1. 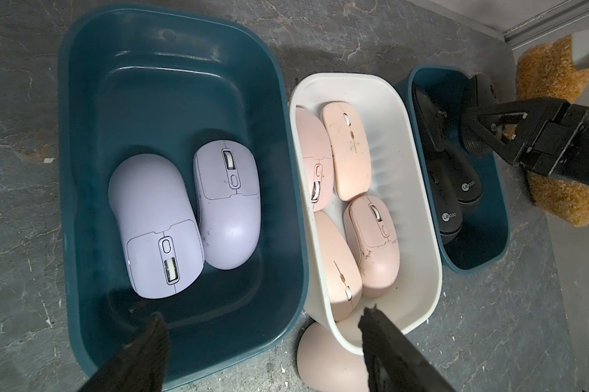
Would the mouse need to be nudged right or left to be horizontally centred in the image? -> Right
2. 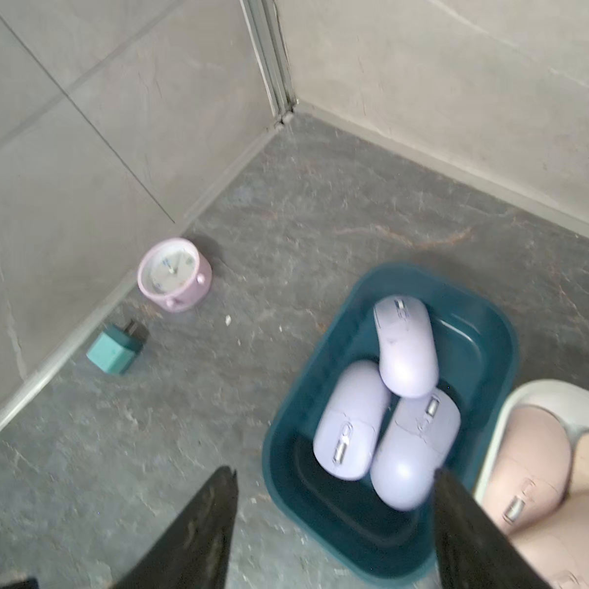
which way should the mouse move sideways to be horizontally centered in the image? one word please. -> Left
